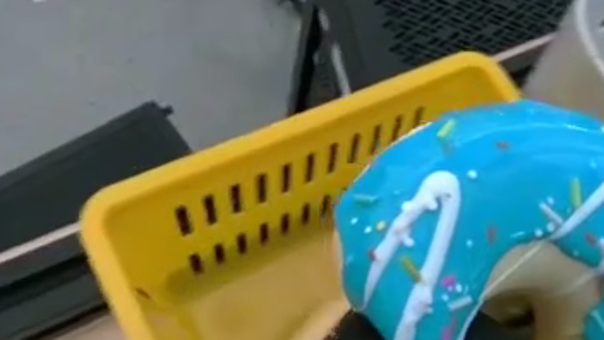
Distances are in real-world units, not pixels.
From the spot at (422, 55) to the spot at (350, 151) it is 43.5 cm.
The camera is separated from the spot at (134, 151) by 55.9 cm.
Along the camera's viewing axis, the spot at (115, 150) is 56.0 cm out.
